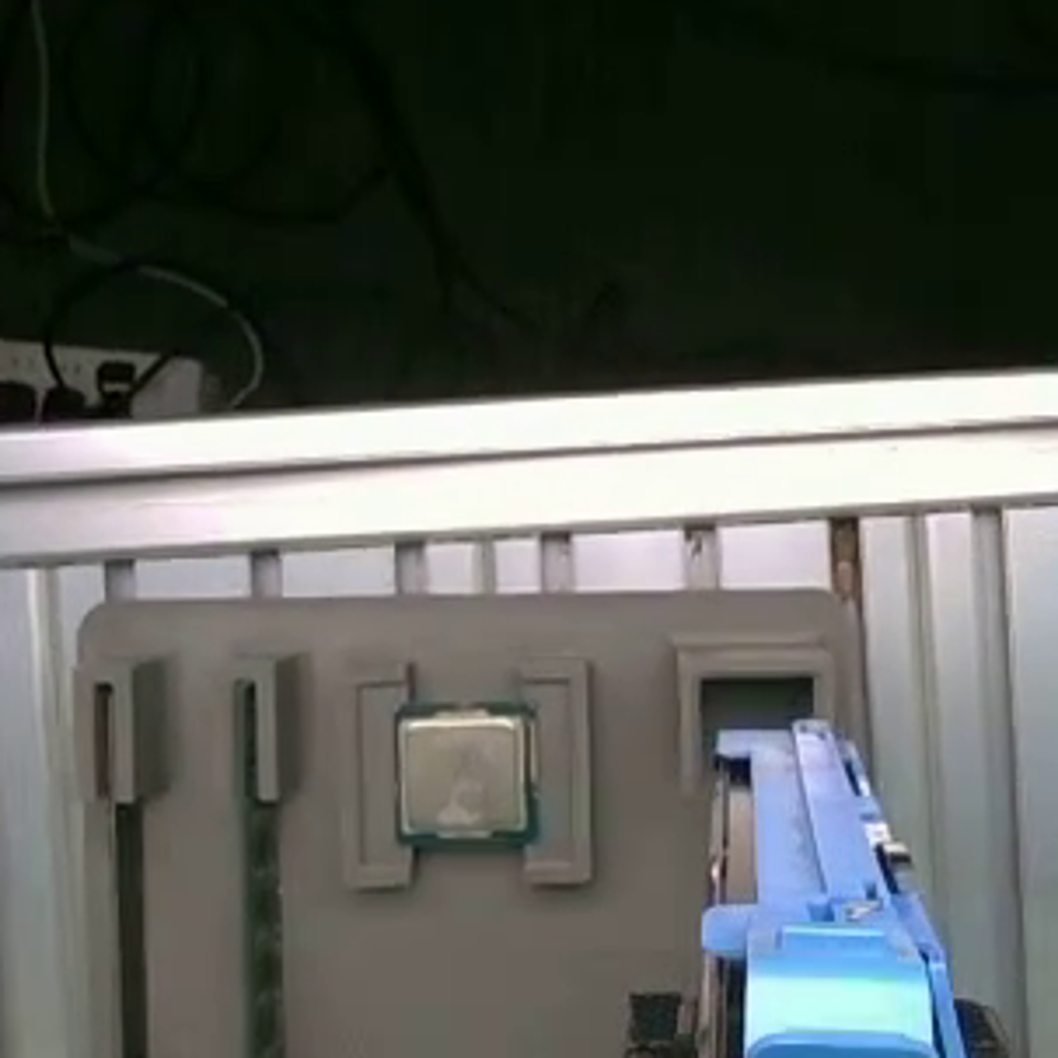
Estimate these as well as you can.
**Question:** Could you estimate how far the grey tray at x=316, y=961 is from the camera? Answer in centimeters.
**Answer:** Somewhere near 37.1 cm.

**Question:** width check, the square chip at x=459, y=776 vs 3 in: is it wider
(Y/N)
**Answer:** N

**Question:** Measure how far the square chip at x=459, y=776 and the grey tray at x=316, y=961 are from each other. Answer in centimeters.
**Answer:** It's about 6.7 cm.

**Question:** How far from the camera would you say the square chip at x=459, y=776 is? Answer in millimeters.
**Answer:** Around 362 mm.

